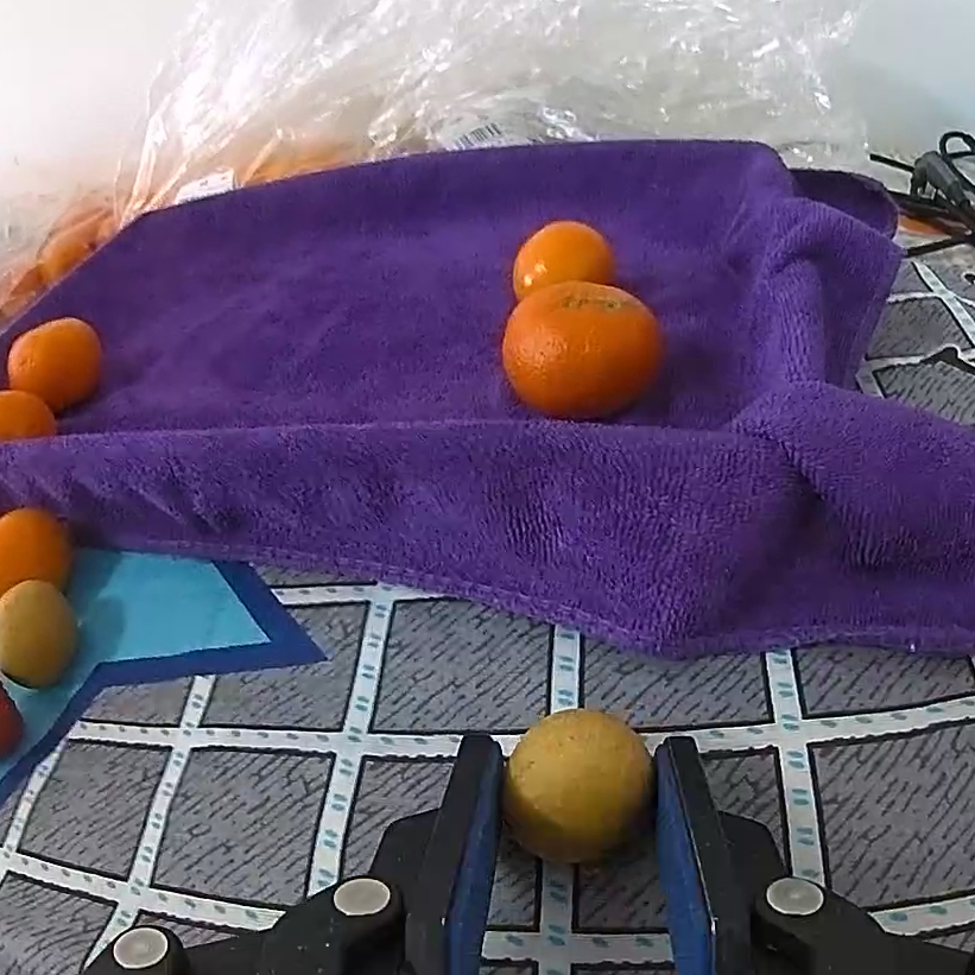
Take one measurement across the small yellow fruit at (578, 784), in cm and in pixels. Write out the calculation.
Real size ≈ 2.5 cm
Opposite edges: (570, 861), (587, 709)
Size in the image = √((587 - 570)² + (861 - 709)²) = 153 px
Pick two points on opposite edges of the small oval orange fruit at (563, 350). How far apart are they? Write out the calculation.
Real size ≈ 4.2 cm
Opposite edges: (501, 350), (663, 350)
Size in the image = 663 - 501 = 162 px
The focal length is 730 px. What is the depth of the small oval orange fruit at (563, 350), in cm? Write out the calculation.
Depth = focal length × real size / size in the image = 730 × 4.2 / 162 = 18.9 cm
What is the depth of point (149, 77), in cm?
36.3
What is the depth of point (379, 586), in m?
0.167
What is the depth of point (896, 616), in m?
0.136
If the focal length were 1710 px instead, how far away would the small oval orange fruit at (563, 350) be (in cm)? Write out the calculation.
Depth = focal length × real size / size in the image = 1710 × 4.2 / 162 = 44.3 cm
